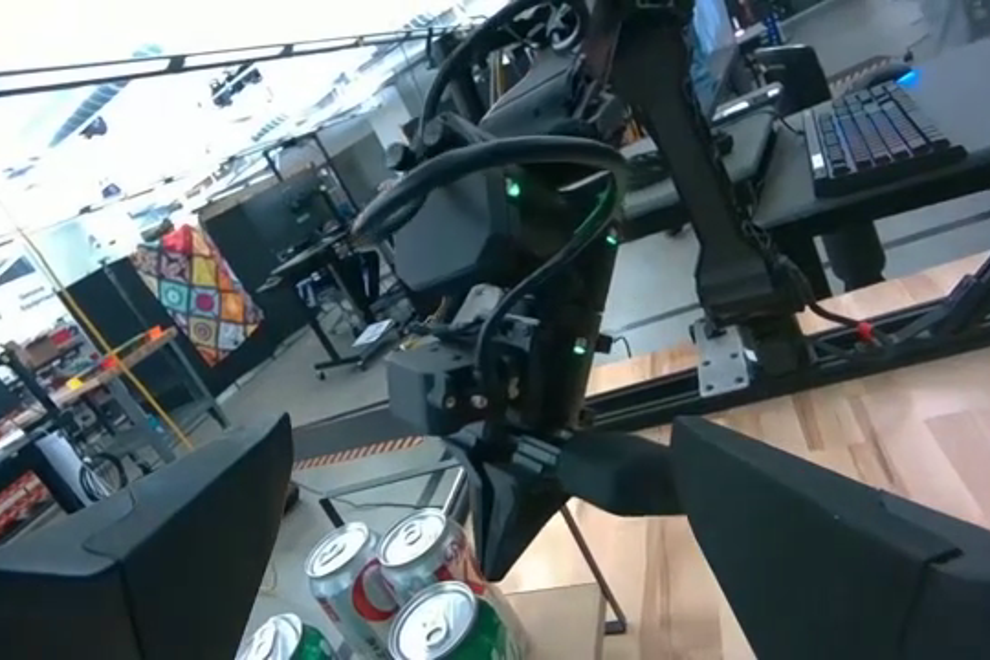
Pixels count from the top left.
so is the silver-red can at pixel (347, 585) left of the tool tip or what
yep
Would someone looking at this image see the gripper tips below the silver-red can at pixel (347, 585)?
nope
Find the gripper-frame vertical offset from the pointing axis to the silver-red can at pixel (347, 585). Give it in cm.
25.3 cm down
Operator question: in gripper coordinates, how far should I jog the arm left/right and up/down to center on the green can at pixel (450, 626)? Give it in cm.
0.1 cm right, 19.8 cm down
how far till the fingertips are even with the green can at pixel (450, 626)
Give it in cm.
14.7 cm
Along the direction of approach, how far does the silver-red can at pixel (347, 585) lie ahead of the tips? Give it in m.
0.235 m
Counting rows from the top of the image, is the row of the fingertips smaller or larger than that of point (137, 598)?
smaller
